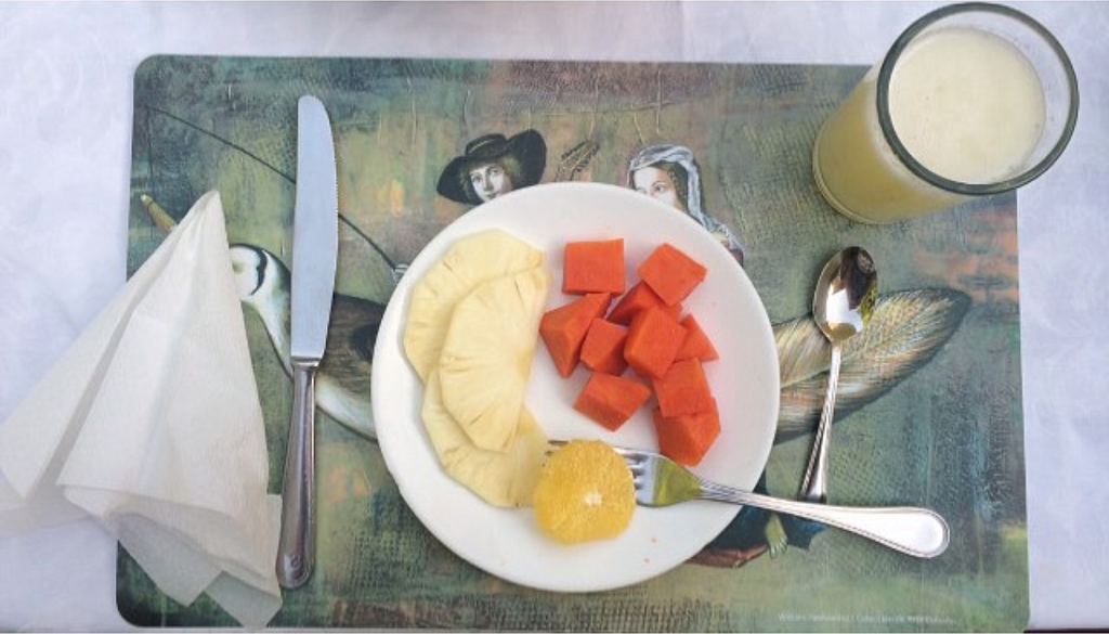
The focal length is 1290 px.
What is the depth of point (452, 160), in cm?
66.0
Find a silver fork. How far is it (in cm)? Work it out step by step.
Position in the image: (858, 521)
Edges: (551, 441), (948, 541)
Size in pixels = sqrt((948 - 551)^2 + (541 - 441)^2) = 409 px
Actual size ≈ 19.8 cm
Depth = focal length * actual size / size in pixels = 1290 * 19.8 / 409 = 62.4 cm
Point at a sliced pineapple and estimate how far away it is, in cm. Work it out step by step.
Position in the image: (492, 356)
Edges: (471, 440), (516, 273)
Size in pixels = sqrt((516 - 471)^2 + (440 - 273)^2) = 173 px
Actual size ≈ 8.0 cm
Depth = focal length * actual size / size in pixels = 1290 * 8.0 / 173 = 59.7 cm
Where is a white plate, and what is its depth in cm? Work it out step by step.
Position in the image: (558, 397)
Edges: (474, 563), (701, 227)
Size in pixels = sqrt((701 - 474)^2 + (563 - 227)^2) = 405 px
Actual size ≈ 19.0 cm
Depth = focal length * actual size / size in pixels = 1290 * 19.0 / 405 = 60.5 cm
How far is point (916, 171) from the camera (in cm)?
57.7
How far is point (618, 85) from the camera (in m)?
0.67
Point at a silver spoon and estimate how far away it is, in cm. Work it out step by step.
Position in the image: (837, 324)
Edges: (811, 500), (852, 246)
Size in pixels = sqrt((852 - 811)^2 + (500 - 246)^2) = 257 px
Actual size ≈ 12.8 cm
Depth = focal length * actual size / size in pixels = 1290 * 12.8 / 257 = 64.2 cm
